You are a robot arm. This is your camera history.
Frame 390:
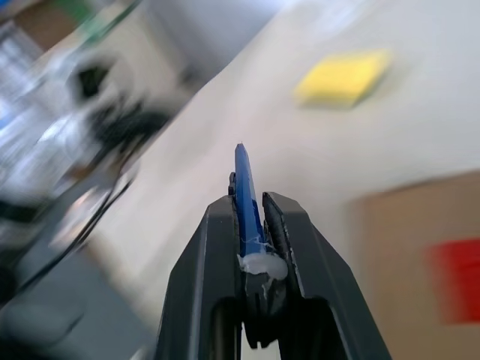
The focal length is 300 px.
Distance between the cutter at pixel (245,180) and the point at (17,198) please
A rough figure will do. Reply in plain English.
Roughly 37 cm.
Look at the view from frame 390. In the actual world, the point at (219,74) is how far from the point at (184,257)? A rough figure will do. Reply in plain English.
Around 77 cm, point to point.
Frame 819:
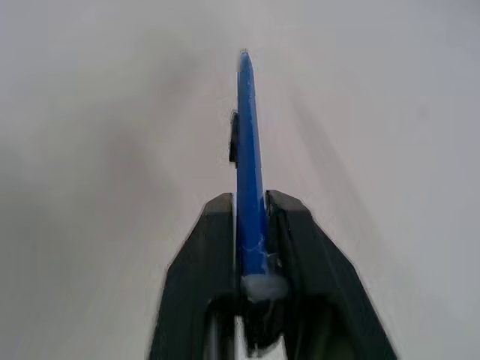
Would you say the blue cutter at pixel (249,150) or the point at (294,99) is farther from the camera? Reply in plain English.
The point at (294,99) is further.
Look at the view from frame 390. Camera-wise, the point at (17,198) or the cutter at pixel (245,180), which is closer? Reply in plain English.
I'd say the cutter at pixel (245,180).
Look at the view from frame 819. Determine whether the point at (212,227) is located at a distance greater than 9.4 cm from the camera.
No
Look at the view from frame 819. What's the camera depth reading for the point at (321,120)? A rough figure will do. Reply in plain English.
Roughly 21 cm from the viewpoint.
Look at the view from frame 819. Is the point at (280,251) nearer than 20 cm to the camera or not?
Yes
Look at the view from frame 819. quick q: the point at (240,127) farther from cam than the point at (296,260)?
Yes
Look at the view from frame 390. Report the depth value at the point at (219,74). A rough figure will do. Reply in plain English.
Roughly 78 cm from the viewpoint.
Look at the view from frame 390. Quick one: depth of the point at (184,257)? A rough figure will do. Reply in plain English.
Approximately 7 cm.
